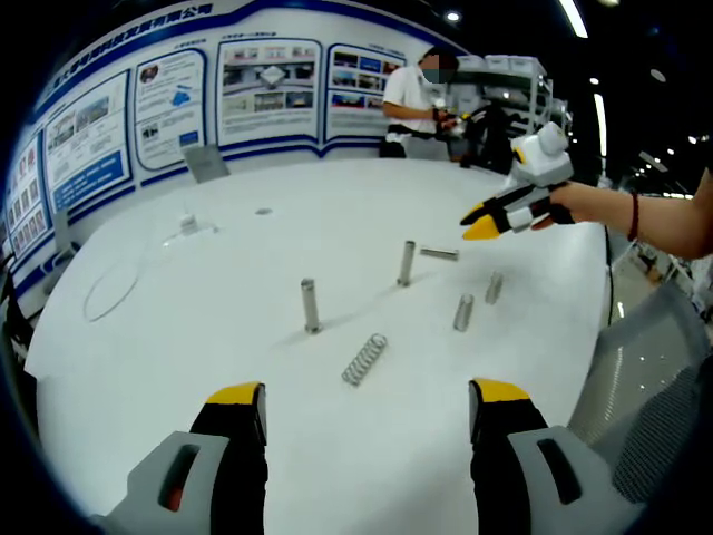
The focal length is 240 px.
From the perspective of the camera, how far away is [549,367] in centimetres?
18.1

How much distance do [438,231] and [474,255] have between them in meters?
0.096

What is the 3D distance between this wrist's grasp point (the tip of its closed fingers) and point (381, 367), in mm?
84

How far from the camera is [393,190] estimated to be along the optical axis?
659 millimetres

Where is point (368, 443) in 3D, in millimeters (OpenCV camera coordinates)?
(4, 121, 138)

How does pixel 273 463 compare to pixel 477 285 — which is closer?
pixel 273 463

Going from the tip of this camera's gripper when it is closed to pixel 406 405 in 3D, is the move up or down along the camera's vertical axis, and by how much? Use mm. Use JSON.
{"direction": "down", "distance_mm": 46}

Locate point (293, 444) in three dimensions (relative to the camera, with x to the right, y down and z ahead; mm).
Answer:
(-50, 123, 132)

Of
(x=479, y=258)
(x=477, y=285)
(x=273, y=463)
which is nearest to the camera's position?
(x=273, y=463)

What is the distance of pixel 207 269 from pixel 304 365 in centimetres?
22.7

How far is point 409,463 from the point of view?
124mm

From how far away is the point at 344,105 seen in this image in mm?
1936

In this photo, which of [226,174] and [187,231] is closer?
[187,231]

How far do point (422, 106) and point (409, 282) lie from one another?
58.65 inches

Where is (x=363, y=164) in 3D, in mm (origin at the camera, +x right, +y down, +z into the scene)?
(4, -517, 1035)

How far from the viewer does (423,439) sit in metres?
0.139

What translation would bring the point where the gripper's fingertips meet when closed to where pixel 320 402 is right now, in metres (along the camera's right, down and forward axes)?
(-0.037, 0.043, 0.048)

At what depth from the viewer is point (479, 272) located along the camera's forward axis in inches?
12.80

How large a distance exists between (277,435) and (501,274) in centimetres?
32.7

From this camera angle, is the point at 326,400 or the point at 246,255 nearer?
the point at 326,400

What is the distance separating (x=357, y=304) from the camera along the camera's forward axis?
0.259 m

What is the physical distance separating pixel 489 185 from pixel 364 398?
1.089 m

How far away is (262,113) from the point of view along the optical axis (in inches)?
62.50

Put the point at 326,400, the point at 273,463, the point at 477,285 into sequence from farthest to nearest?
the point at 477,285 > the point at 326,400 > the point at 273,463

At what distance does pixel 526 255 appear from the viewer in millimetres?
383

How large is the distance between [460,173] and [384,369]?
1.187 metres

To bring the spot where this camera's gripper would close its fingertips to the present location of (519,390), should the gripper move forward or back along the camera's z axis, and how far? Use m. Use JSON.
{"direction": "back", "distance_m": 0.033}
